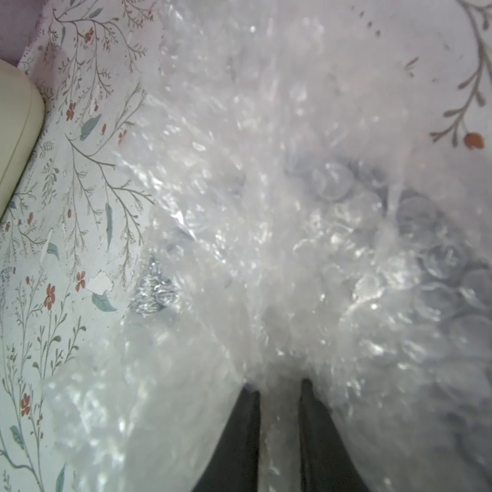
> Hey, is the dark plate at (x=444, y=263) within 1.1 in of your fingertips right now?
no
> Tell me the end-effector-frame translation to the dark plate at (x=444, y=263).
2.1 in right, 1.6 in up, 0.6 in forward
